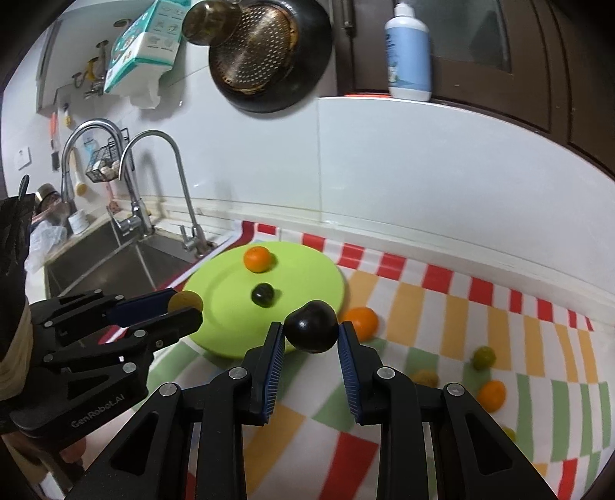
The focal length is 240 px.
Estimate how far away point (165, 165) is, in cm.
49.8
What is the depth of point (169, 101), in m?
0.373
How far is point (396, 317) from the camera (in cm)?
26.9
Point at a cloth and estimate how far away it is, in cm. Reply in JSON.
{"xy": [442, 308], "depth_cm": 27.4}
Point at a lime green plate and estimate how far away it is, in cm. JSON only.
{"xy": [230, 292], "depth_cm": 31.2}
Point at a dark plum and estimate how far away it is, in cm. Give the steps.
Location: (263, 294)
Endpoints: (250, 295), (275, 295)
Apparent size = 275 − 250 = 25 px
True size ≈ 3.0 cm
Depth = focal length × true size / apparent size = 240 × 3.0 / 25 = 28.8 cm
